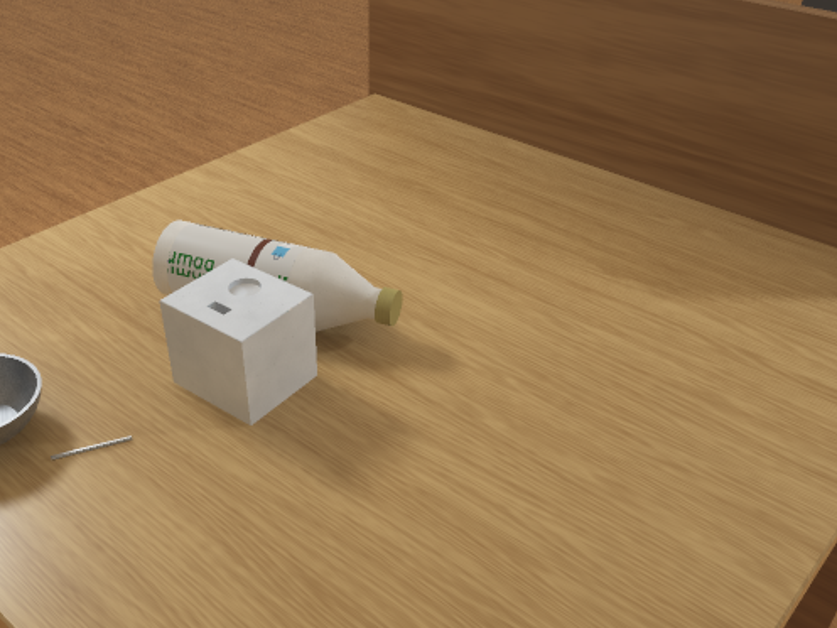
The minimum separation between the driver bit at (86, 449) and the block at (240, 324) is 63 mm.
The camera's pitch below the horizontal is 35 deg.
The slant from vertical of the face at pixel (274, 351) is 0 deg.
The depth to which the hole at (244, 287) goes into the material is 5 mm.
